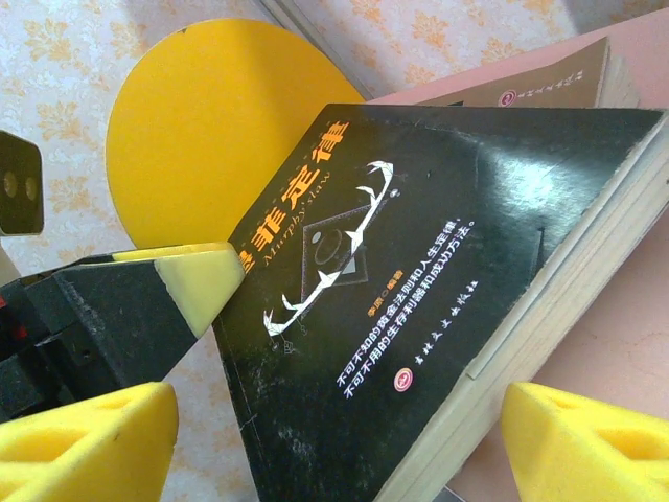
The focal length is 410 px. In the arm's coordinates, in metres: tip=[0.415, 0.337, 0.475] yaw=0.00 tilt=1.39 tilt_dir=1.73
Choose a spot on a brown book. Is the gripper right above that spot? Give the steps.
Brown book: at (523, 84)
Going straight down, the gripper lands at: (388, 430)
Offset right in the image ≈ 0.075 m
Offset up in the image ≈ 0.103 m
Image right, in the arm's axes = (cos(yaw), sin(yaw)) = (cos(0.00), sin(0.00)) = (1.000, 0.000)
Image up, in the arm's axes = (-sin(yaw), cos(yaw)) = (0.000, 1.000)
Move = offset right × image right + offset up × image up = 0.075 × (1.000, 0.000) + 0.103 × (0.000, 1.000) = (0.075, 0.103) m
Target = tip + move = (0.415, 0.337) + (0.075, 0.103) = (0.490, 0.440) m
Distance to move = √(0.075² + 0.103²) = 0.127 m
Lined up (within 0.02 m)? 0.127 ≥ 0.02, so no
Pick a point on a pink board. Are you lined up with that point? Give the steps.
Pink board: at (627, 345)
Going straight down, the gripper lands at: (388, 430)
Offset right in the image ≈ 0.057 m
Offset up in the image ≈ 0.014 m
Image right, in the arm's axes = (cos(yaw), sin(yaw)) = (cos(0.00), sin(0.00)) = (1.000, 0.000)
Image up, in the arm's axes = (-sin(yaw), cos(yaw)) = (0.000, 1.000)
Move = offset right × image right + offset up × image up = 0.057 × (1.000, 0.000) + 0.014 × (0.000, 1.000) = (0.057, 0.014) m
Target = tip + move = (0.415, 0.337) + (0.057, 0.014) = (0.472, 0.351) m
Distance to move = √(0.057² + 0.014²) = 0.059 m
Lined up (within 0.02 m)? 0.059 ≥ 0.02, so no
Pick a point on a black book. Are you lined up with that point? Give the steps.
Black book: at (418, 230)
Going straight down, the gripper lands at: (388, 430)
Offset right in the image ≈ 0.023 m
Offset up in the image ≈ 0.057 m
Image right, in the arm's axes = (cos(yaw), sin(yaw)) = (cos(0.00), sin(0.00)) = (1.000, 0.000)
Image up, in the arm's axes = (-sin(yaw), cos(yaw)) = (0.000, 1.000)
Move = offset right × image right + offset up × image up = 0.023 × (1.000, 0.000) + 0.057 × (0.000, 1.000) = (0.023, 0.057) m
Target = tip + move = (0.415, 0.337) + (0.023, 0.057) = (0.438, 0.394) m
Distance to move = √(0.023² + 0.057²) = 0.061 m
Lined up (within 0.02 m)? 0.061 ≥ 0.02, so no
